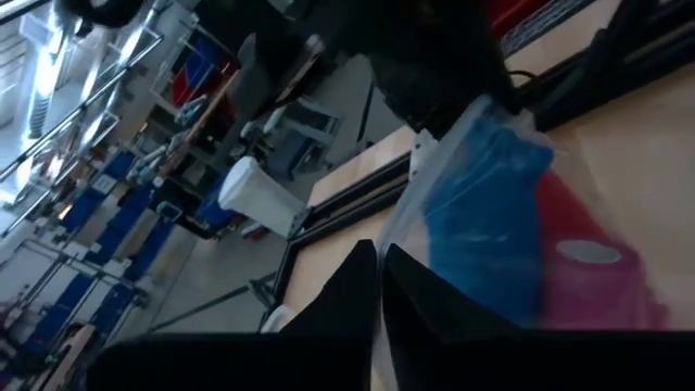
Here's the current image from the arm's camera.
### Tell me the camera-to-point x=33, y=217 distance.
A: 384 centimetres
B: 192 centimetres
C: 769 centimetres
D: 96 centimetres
A

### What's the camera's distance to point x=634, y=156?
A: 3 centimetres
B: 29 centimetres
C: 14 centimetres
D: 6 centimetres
B

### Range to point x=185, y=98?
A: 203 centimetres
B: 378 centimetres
B

